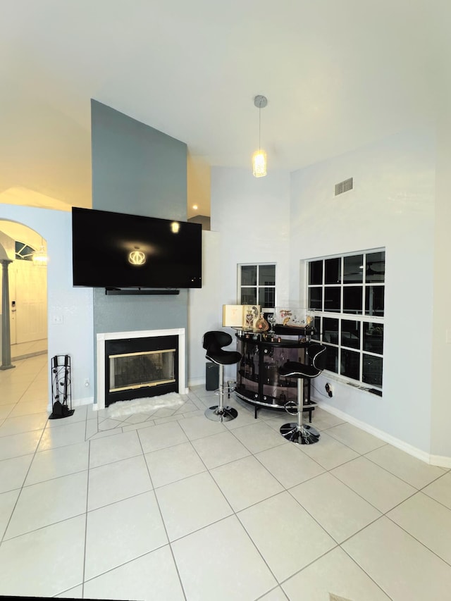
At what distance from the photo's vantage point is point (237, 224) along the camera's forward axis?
420 centimetres

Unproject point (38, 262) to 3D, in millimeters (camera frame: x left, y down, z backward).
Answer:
(4840, -984, -6559)

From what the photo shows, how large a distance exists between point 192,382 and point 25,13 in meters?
4.38

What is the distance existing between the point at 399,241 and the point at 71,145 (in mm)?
5036

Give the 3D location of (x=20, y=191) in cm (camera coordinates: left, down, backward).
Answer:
(431, -229, -532)

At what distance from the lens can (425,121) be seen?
2.38 metres

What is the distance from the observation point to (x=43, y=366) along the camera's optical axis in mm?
5270

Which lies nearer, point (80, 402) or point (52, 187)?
point (80, 402)

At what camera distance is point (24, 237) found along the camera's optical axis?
6.43 m

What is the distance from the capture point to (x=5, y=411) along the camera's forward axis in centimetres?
322

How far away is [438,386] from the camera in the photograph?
233 cm

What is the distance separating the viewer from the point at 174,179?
3666mm

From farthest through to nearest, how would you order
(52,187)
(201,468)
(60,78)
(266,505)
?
(52,187) > (60,78) > (201,468) > (266,505)

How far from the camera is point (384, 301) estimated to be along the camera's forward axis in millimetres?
2738

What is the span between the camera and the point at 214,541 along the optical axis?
154 cm

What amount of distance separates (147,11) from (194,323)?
11.0ft

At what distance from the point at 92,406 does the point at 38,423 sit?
0.58 metres

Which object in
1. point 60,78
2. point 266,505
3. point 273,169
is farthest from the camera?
point 273,169

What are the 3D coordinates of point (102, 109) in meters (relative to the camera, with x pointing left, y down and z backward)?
(1.56, -2.43, -3.22)

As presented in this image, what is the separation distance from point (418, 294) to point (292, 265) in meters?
1.78

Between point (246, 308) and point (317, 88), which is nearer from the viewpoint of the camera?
point (317, 88)

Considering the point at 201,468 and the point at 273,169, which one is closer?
the point at 201,468

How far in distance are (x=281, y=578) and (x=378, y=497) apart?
1.00 meters
